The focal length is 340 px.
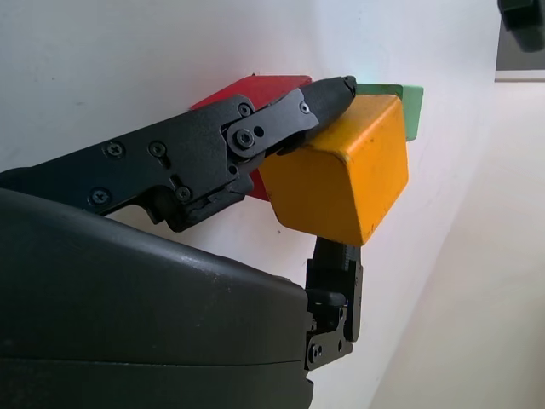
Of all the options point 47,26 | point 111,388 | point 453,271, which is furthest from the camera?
point 453,271

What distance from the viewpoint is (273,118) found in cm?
9.5

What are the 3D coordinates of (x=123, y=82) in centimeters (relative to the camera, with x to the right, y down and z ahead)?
(-6.4, -5.0, 13.6)

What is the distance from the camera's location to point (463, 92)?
1.581 feet

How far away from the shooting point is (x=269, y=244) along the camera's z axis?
8.91 inches

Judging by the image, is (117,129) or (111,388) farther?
(117,129)

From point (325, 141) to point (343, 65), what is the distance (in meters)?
0.165

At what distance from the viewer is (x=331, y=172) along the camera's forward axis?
0.351ft

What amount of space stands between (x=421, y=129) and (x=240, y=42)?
0.285 meters

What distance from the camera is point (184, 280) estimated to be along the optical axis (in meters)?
0.063

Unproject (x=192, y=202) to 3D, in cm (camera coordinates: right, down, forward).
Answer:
(-2.1, -0.1, 8.1)

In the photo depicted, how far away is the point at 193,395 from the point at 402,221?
1.263 feet

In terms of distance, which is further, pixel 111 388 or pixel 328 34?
pixel 328 34

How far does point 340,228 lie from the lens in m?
0.119

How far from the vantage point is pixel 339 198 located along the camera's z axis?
111 mm

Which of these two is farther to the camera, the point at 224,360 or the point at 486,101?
the point at 486,101

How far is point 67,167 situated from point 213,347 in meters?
0.047

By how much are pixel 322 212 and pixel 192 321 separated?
6.7cm

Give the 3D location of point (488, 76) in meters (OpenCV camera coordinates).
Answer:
(0.357, -0.221, 0.567)

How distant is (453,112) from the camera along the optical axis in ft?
1.523

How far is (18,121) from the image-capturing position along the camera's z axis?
0.373 feet

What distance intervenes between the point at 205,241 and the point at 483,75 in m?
0.567

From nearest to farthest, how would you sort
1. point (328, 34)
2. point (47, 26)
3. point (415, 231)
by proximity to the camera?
1. point (47, 26)
2. point (328, 34)
3. point (415, 231)
